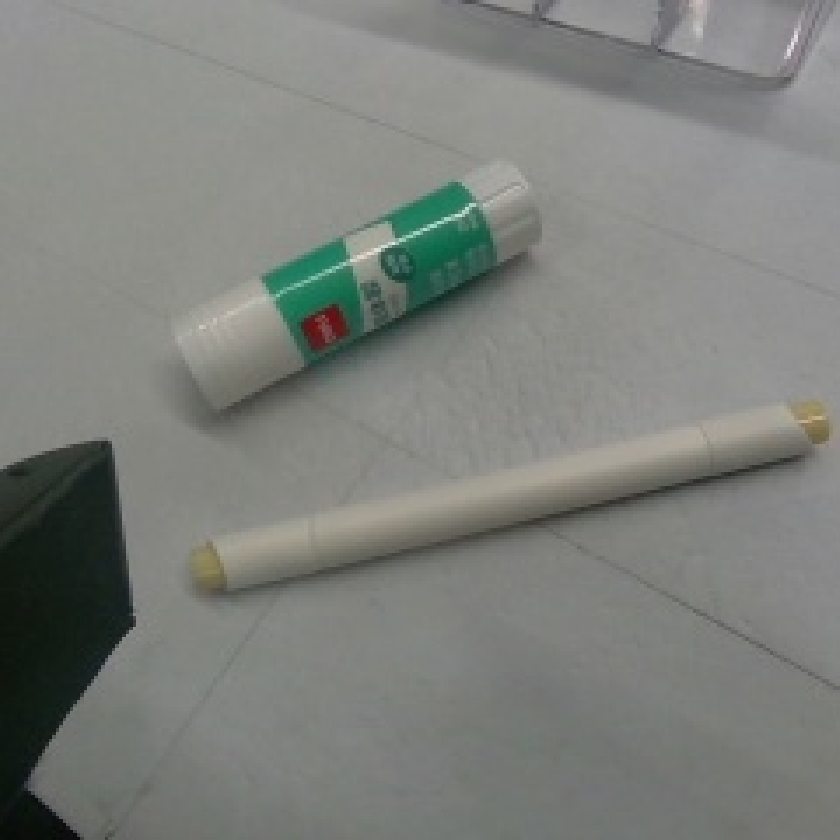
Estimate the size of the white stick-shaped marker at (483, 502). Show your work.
Physical span ~ 14.8 cm
Edge pixels: (193, 572), (826, 421)
Apparent span = sqrt((826 - 193)**2 + (572 - 421)**2) = 651 px
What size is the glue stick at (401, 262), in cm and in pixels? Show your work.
Physical span ~ 9.7 cm
Edge pixels: (189, 369), (533, 197)
Apparent span = sqrt((533 - 189)**2 + (369 - 197)**2) = 385 px
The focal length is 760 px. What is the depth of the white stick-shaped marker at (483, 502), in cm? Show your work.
Distance from the camera = focal length * physical span / apparent span = 760 * 14.8 / 651 = 17.3 cm
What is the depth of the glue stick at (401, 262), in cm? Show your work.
Distance from the camera = focal length * physical span / apparent span = 760 * 9.7 / 385 = 19.1 cm
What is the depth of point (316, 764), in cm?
16.1
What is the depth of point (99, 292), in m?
0.23
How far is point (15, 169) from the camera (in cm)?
25.6
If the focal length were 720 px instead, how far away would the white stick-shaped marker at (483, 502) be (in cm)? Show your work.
Distance from the camera = focal length * physical span / apparent span = 720 * 14.8 / 651 = 16.4 cm
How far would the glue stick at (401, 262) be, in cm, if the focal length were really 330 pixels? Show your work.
Distance from the camera = focal length * physical span / apparent span = 330 * 9.7 / 385 = 8.3 cm
